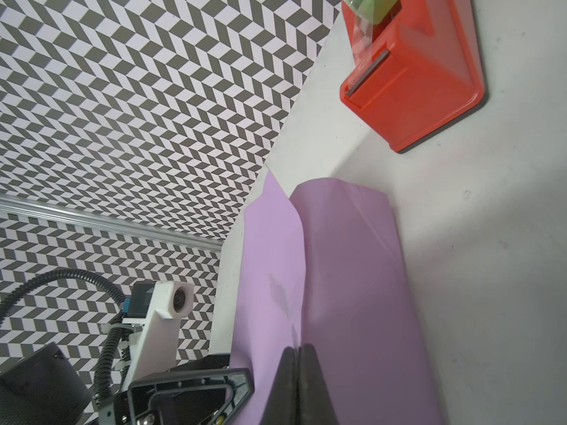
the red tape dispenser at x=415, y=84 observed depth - 5 inches
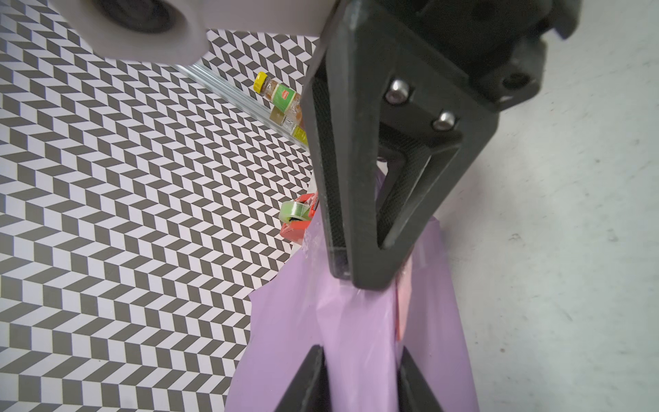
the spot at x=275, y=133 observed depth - 28 inches
